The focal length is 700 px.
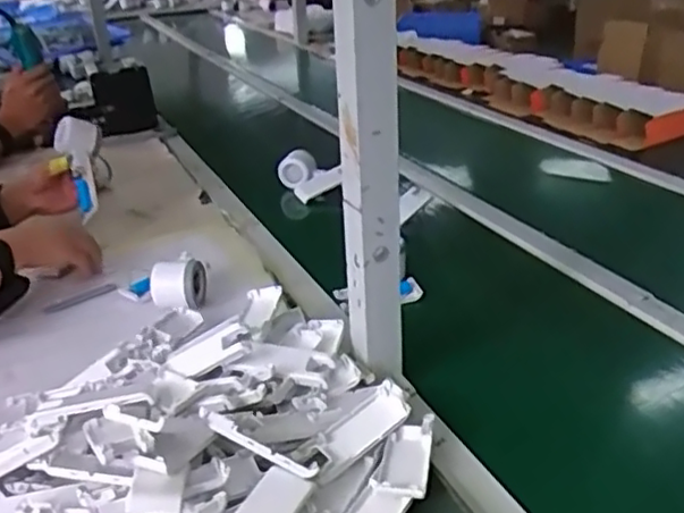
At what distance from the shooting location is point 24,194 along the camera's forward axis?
1.027 m

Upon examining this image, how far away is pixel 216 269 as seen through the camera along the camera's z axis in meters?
0.977

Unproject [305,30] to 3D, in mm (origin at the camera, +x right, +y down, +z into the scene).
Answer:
(-134, -835, 2585)

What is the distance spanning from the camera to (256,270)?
91.5 centimetres

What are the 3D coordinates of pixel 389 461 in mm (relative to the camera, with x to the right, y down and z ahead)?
(40, 172, 585)

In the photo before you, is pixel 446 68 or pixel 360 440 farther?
pixel 446 68

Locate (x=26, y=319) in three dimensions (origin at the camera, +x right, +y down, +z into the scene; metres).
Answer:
(-0.382, 0.076, 0.848)

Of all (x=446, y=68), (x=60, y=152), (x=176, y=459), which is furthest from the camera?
(x=446, y=68)

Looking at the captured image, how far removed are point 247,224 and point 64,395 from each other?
49.0cm

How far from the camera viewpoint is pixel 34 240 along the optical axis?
876 mm

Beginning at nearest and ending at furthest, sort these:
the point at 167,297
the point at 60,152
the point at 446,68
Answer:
1. the point at 167,297
2. the point at 60,152
3. the point at 446,68

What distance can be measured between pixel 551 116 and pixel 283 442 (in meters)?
1.171

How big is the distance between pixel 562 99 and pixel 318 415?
1174mm

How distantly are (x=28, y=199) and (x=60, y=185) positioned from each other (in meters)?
0.049

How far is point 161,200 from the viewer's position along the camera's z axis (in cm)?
133.3

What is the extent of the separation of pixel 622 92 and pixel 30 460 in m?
1.539

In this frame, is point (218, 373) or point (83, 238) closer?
point (218, 373)

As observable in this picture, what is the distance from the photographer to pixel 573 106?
149.6cm

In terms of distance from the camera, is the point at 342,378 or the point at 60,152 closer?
the point at 342,378

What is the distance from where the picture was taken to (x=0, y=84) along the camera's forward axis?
77.97 inches

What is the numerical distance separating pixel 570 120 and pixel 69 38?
55.77 inches

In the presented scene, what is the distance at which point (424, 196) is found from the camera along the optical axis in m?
1.131

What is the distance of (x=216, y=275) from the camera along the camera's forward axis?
0.930 m
